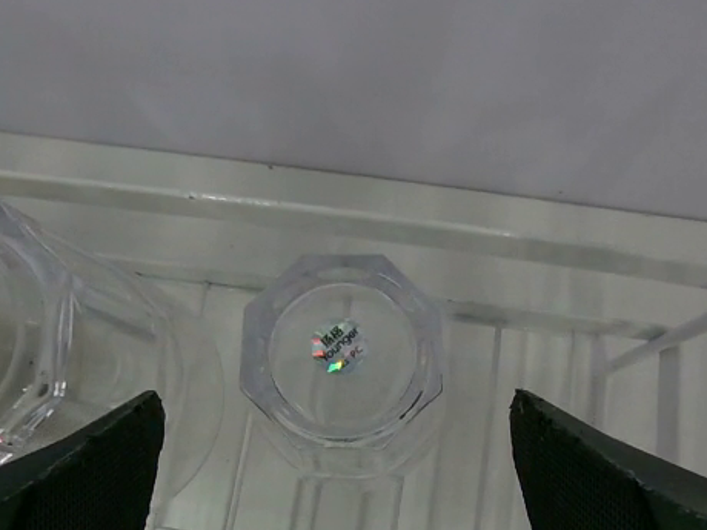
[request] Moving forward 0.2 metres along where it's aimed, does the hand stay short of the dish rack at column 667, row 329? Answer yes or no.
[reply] no
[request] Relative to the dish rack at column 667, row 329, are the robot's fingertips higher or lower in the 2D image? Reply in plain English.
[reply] The robot's fingertips are lower in the 2D image.
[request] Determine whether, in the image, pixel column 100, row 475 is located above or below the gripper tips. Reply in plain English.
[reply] In the image, pixel column 100, row 475 is below the gripper tips.
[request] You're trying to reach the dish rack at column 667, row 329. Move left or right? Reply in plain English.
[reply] In the photo, the dish rack at column 667, row 329 is found to the right of the gripper.
